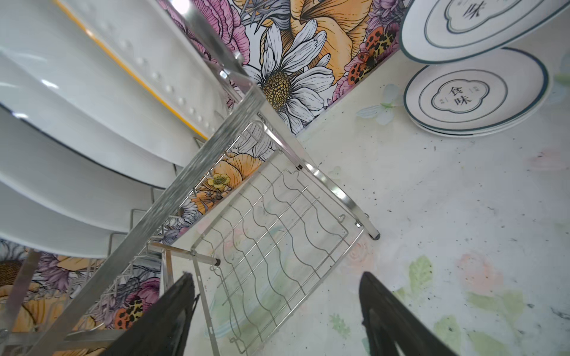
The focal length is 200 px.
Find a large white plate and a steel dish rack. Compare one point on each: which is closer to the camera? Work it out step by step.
Large white plate: at (44, 43), depth ≈ 8.8 cm
Steel dish rack: at (286, 227), depth ≈ 44.5 cm
Comparison: 8.8 < 44.5
Answer: large white plate
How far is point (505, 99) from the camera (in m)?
0.319
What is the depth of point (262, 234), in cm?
48.0
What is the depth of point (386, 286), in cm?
30.6
